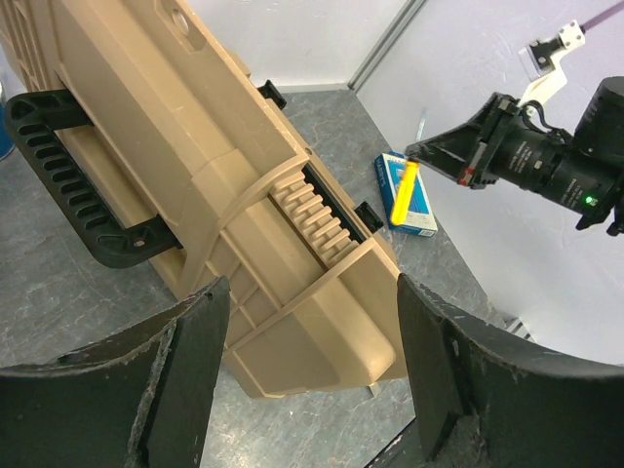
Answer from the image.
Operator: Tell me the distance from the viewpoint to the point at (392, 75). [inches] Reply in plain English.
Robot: 38.1 inches.
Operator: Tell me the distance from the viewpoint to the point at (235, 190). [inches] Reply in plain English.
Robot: 7.7 inches.
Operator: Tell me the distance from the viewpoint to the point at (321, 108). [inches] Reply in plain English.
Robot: 35.9 inches.
